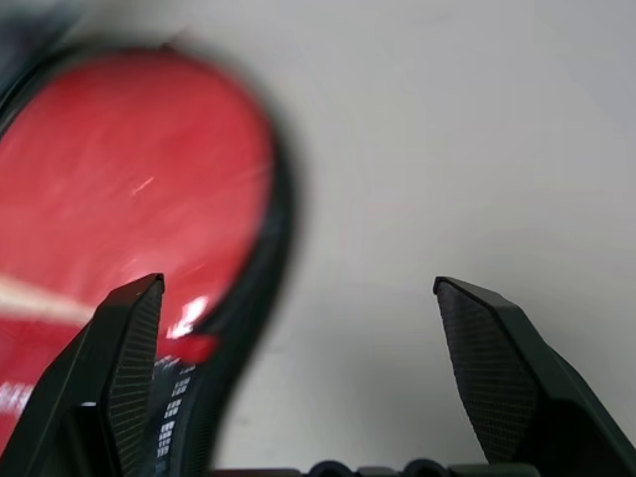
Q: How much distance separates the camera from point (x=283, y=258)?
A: Point (x=283, y=258) sits about 261 millimeters away.
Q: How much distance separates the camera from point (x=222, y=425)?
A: Point (x=222, y=425) sits about 237 millimeters away.
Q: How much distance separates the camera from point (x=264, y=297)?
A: Point (x=264, y=297) sits about 256 millimeters away.
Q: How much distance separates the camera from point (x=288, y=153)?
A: Point (x=288, y=153) sits about 279 millimeters away.
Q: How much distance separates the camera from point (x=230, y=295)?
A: Point (x=230, y=295) sits about 246 millimeters away.
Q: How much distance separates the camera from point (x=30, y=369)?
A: Point (x=30, y=369) sits about 236 millimeters away.
